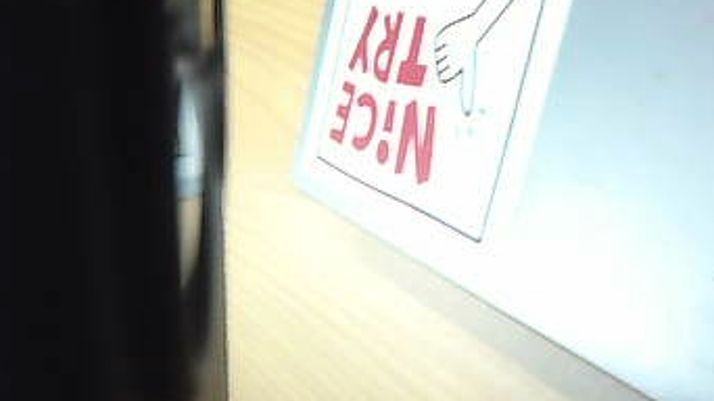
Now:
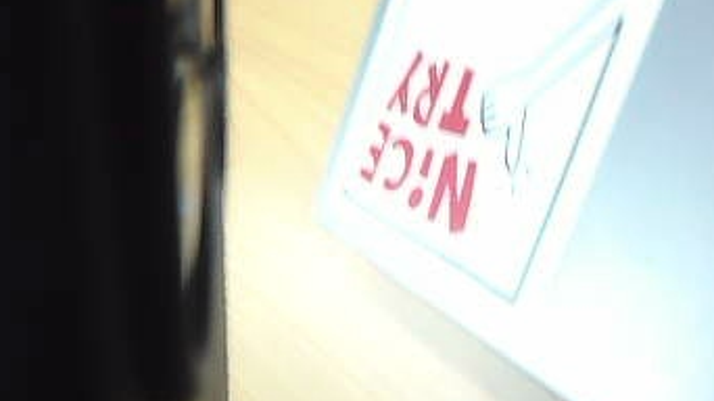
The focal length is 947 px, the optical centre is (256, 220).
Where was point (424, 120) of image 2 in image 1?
[384, 73]
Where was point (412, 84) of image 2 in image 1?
[370, 40]
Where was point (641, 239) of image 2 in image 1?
[591, 163]
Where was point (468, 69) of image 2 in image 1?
[420, 18]
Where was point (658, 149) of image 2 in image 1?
[599, 72]
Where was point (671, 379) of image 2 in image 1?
[629, 297]
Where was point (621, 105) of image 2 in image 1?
[561, 34]
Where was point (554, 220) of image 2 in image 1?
[510, 156]
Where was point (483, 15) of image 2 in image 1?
out of view
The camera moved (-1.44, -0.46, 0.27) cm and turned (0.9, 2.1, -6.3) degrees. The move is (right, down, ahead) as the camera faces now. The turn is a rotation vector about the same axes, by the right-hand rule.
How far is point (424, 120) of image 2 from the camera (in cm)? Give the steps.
Same point in image 1: (384, 73)
Lens distortion: small
Corrected for the turn = (384, 73) rotated by (-0.9, -2.1, 6.3) degrees = (363, 102)
Shift in x = 363 - 424 = -61 px
Pixels from centre = 363 - 256 = 107 px
Depth = (focal length * move right - pixels from centre * move ahead) / shift = (947 * (-1.44) - 107 * 0.27) / (-61) = (-1363.68 - 28.89) / (-61) = -1392.57 / (-61) = 22.8 cm
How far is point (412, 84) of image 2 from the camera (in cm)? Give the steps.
Same point in image 1: (370, 40)
Lens distortion: small
Corrected for the turn = (370, 40) rotated by (-0.9, -2.1, 6.3) degrees = (353, 68)
Shift in x = 353 - 412 = -59 px
Pixels from centre = 353 - 256 = 97 px
Depth = (focal length * move right - pixels from centre * move ahead) / shift = (947 * (-1.44) - 97 * 0.27) / (-59) = (-1363.68 - 26.19) / (-59) = -1389.87 / (-59) = 23.6 cm
